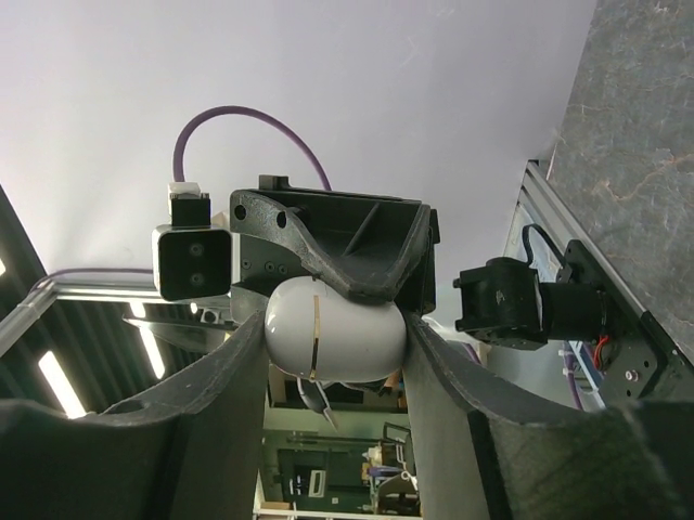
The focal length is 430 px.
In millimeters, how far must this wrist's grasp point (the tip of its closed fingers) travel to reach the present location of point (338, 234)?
56

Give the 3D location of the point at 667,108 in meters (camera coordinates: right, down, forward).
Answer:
(0.284, -0.134, 0.369)

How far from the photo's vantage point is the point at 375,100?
642 mm

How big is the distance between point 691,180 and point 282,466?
4386mm

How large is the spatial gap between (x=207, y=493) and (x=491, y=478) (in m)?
0.048

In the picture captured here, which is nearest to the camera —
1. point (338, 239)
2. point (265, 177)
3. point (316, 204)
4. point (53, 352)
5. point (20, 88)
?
point (338, 239)

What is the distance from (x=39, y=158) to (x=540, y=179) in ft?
2.702

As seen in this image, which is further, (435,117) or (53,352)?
(53,352)

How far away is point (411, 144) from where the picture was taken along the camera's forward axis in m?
0.679

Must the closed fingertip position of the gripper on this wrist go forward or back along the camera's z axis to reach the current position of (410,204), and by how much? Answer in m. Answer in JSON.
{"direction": "forward", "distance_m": 0.043}

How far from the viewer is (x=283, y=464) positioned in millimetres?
4113

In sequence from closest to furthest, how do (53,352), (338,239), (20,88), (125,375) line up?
(338,239) < (20,88) < (53,352) < (125,375)

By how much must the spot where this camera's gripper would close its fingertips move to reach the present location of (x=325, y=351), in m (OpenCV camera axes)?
(-0.004, 0.005, -0.027)

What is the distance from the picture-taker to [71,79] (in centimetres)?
64.0

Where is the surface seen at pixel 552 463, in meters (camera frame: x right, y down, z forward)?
(0.024, 0.024, 0.049)

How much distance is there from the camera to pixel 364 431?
4.332 m

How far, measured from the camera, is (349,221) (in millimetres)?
201

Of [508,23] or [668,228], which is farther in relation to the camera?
[508,23]

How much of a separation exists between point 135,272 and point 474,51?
73.4cm

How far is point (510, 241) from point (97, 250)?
31.04 inches

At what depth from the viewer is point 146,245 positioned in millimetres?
814

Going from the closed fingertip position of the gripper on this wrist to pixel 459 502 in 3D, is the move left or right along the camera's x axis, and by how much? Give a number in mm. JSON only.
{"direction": "right", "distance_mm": 23}

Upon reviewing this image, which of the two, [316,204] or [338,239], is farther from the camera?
[316,204]

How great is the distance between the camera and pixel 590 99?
1.629ft

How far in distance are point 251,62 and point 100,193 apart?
0.370 m

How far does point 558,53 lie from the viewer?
589mm

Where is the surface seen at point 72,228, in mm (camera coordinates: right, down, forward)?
(-519, -62, 799)
